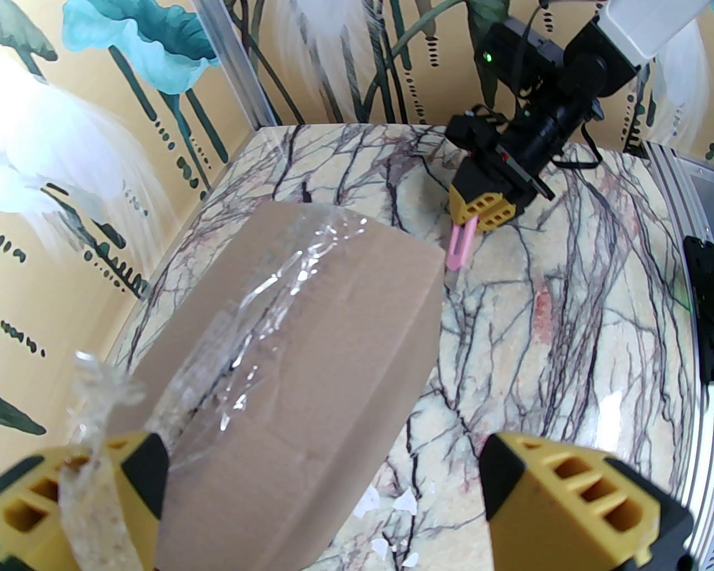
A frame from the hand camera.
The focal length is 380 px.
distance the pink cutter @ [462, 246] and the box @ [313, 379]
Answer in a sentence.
The Euclidean distance from the pink cutter @ [462, 246] to the box @ [313, 379] measures 24.9 cm.
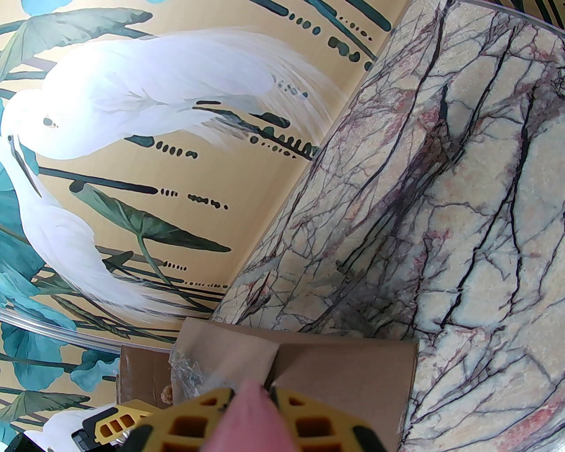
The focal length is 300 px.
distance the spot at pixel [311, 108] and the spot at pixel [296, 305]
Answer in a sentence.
The Euclidean distance from the spot at pixel [311, 108] to the spot at pixel [296, 305] measures 32.1 cm.
